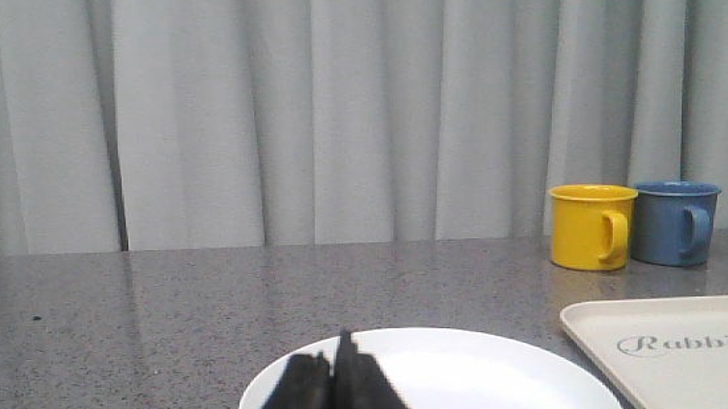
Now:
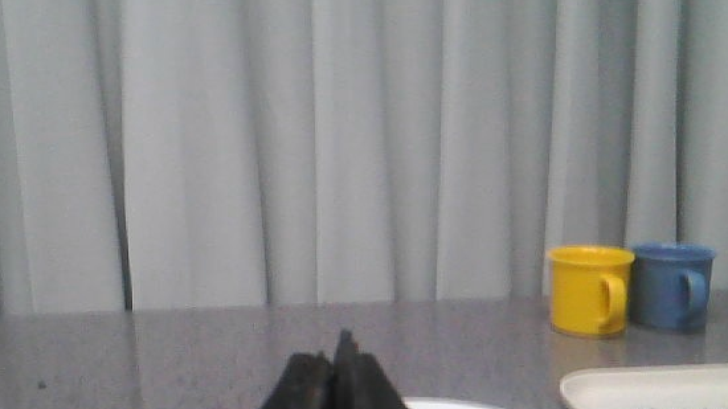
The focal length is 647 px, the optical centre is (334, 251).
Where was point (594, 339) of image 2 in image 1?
[595, 272]
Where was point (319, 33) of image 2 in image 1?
out of view
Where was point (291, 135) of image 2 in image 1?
[288, 70]
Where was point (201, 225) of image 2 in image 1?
[197, 164]
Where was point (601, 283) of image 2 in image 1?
[603, 219]
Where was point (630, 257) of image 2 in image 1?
[633, 193]
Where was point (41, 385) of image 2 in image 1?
[36, 318]
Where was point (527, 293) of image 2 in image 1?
[527, 233]
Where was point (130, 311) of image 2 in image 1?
[126, 252]
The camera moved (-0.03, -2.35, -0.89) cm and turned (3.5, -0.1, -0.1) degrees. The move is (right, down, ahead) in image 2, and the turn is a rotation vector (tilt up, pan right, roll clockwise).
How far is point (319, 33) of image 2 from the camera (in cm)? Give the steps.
Same point in image 1: out of view, so can't triangulate
Depth ≈ 67.2 cm
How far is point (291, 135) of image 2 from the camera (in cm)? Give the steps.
Same point in image 1: (288, 70)
Lens distortion: small
Corrected for the turn = (288, 70) rotated by (-3.5, 0.1, 0.1) degrees = (290, 112)
Parallax in y = 112 - 135 = -23 px
Pixels from centre = 112 - 251 = -139 px
Depth = (focal length × move down - pixels from centre × move ahead) / parallax = (647 × (-2.35) - (-139) × (-0.89)) / (-23) = (-1520.45 - 123.71) / (-23) = -1644.16 / (-23) = 71.5 cm
